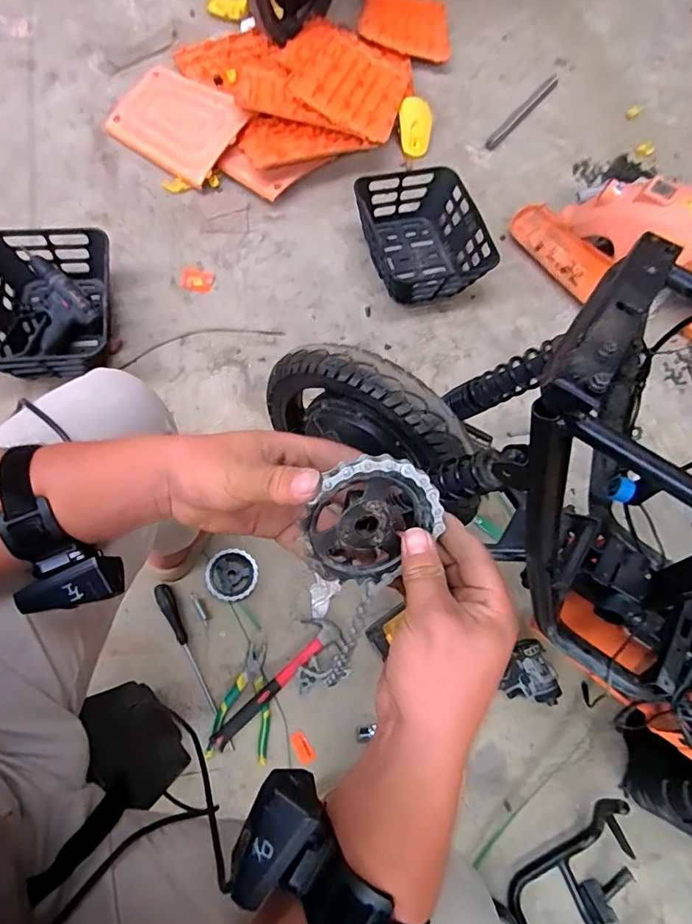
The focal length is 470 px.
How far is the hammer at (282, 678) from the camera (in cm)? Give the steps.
Edges: (209, 748), (334, 624)
Real span across the view: about 30.4 cm
Span in pixels = sqrt((334 - 209)^2 + (748 - 624)^2) = 176 px
Depth = focal length * real span / span in pixels = 470 * 30.4 / 176 = 81.2 cm
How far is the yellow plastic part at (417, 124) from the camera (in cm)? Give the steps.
Edges: (417, 96), (413, 159)
Real span across the view: about 17.3 cm
Span in pixels = sqrt((417 - 413)^2 + (159 - 96)^2) = 63 px
Depth = focal length * real span / span in pixels = 470 * 17.3 / 63 = 129.1 cm
